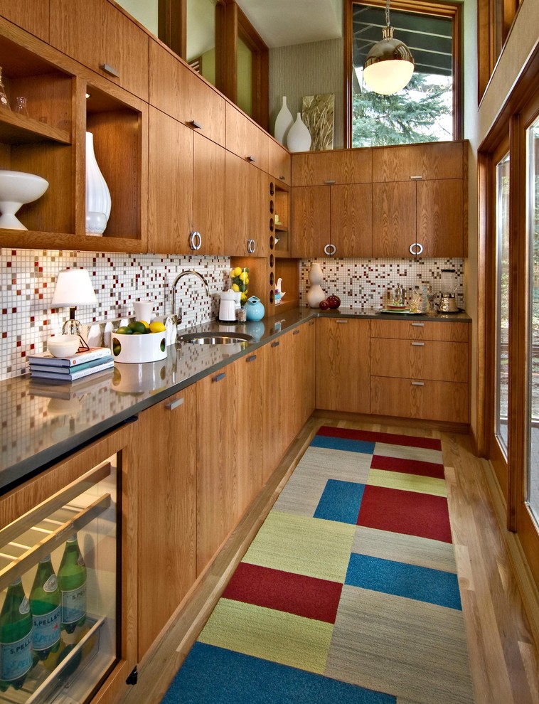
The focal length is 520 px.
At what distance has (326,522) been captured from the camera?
8.90ft

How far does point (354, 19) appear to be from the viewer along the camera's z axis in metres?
4.78

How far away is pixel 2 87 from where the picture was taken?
164 cm

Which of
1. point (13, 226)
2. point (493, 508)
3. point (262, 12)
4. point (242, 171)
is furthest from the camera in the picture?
point (262, 12)

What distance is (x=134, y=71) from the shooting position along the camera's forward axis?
2119 mm

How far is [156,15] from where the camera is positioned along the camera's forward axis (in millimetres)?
2656

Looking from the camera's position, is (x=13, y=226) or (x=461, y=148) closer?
(x=13, y=226)

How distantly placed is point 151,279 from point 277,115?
9.12ft

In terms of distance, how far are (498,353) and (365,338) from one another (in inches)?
49.1

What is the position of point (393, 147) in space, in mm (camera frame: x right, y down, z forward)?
(1056, -1740, 4414)

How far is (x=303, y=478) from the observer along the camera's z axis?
3.25m

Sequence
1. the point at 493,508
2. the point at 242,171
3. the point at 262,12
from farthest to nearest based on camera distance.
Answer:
the point at 262,12 → the point at 242,171 → the point at 493,508

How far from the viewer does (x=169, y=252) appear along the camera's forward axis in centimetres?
248

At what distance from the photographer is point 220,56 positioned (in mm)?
3621

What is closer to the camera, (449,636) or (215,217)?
(449,636)

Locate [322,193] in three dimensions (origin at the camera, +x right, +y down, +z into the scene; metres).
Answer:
(0.48, -1.43, 4.66)

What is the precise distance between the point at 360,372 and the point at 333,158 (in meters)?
1.90

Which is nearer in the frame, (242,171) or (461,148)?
(242,171)

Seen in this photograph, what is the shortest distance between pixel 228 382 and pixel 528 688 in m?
1.55

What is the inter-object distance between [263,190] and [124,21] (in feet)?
6.34

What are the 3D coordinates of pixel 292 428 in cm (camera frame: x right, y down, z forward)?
(17, 56, 377)

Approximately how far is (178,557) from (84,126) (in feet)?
5.12

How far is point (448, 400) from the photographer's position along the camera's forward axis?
13.8 feet
